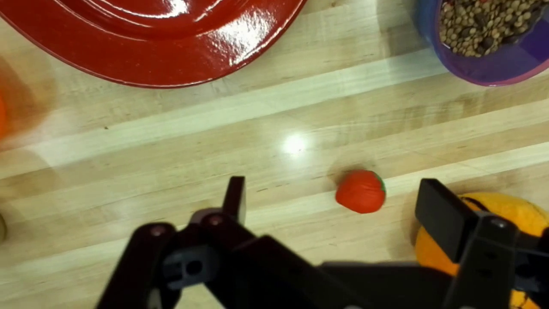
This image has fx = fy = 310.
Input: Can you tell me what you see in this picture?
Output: A black gripper is open over a pale wooden tabletop with a small red strawberry-like object, part of a shiny red plate, a purple bowl of mixed seeds or grains, and a yellow-orange object with black markings at the lower right.
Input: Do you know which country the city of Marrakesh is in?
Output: Marrakesh is in Morocco.
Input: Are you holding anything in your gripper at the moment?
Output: No, my gripper's fingers are open with nothing held between them.
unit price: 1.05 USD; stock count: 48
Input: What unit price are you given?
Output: The unit price is 1.05 USD.
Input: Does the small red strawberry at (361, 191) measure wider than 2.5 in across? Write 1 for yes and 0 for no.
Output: 0
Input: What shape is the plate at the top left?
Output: Round, partly cut off
